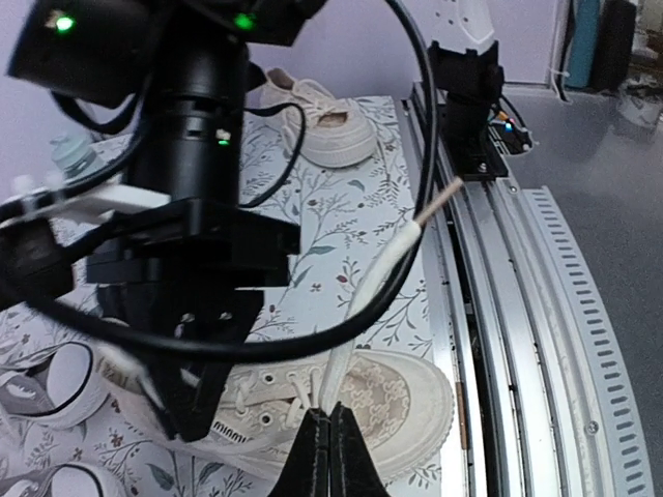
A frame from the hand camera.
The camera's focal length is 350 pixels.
* **the surface at <304, 35> depth (from camera) (m):** 0.558
* **the surface at <470, 420> depth estimate (m):** 0.238
* **line length the surface at <528, 439> to the surface at <470, 420> (m):** 0.050
* **the surface at <593, 449> vs the surface at <320, 97> nearer:** surface at <593, 449>
* **depth of the surface at <291, 283> (m):** 0.335
* **real distance the surface at <291, 283> to the surface at <304, 35> (m):** 0.467
* **foreground pick, the surface at <528, 439> vs the surface at <150, 192>:** surface at <150, 192>
